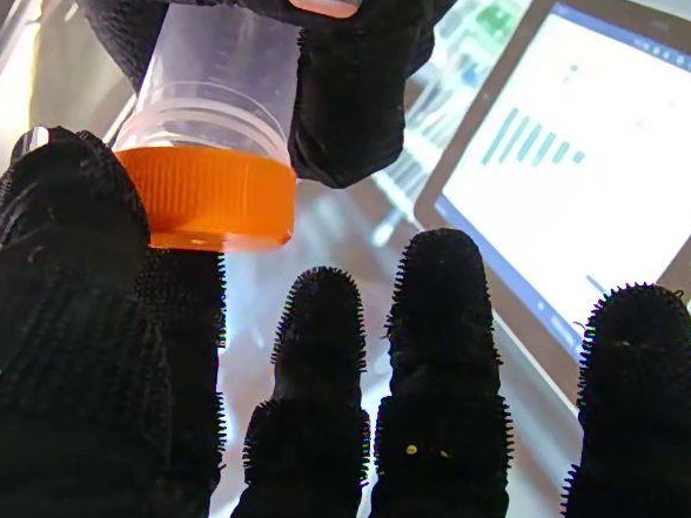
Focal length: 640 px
In camera coordinates, the spot at pixel column 628, row 159 has a depth of 75.5 cm.
The spot at pixel column 248, row 379 appears at a camera distance of 99.8 cm.
Comparing the spot at pixel column 598, row 42 and the spot at pixel column 254, row 392, the more distant object is the spot at pixel column 254, row 392.
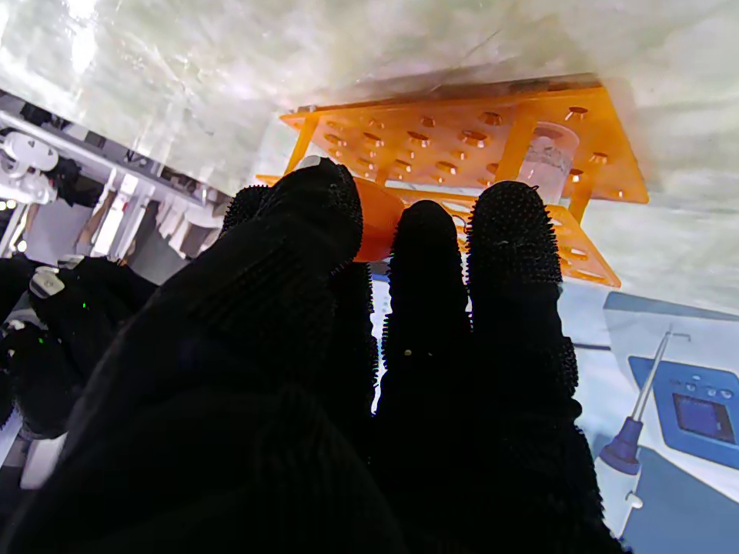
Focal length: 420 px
In camera coordinates, the orange cap at column 382, row 217 has a depth of 12.9 cm.
The spot at pixel column 705, row 365 appears at a camera distance of 53.2 cm.
Comparing the spot at pixel column 529, row 278 and the spot at pixel column 357, row 26, the more distant object is the spot at pixel column 357, row 26.
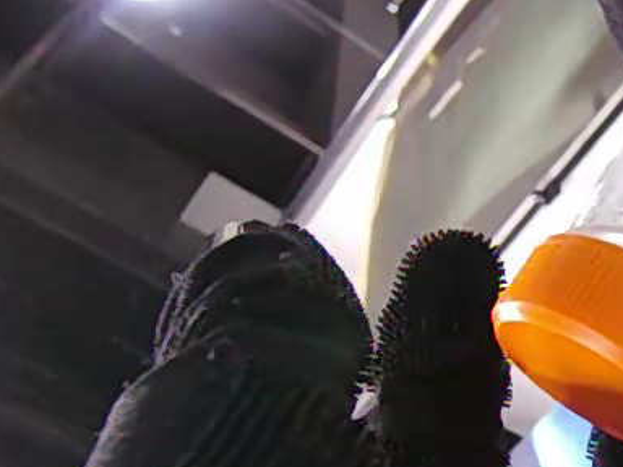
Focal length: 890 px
In camera coordinates, the orange cap at column 618, row 342 has a depth of 11.2 cm.
The spot at pixel column 283, row 133 appears at a camera distance of 507.5 cm.
Comparing the spot at pixel column 52, row 289 and the spot at pixel column 153, row 188, the more distant object is the spot at pixel column 153, row 188.
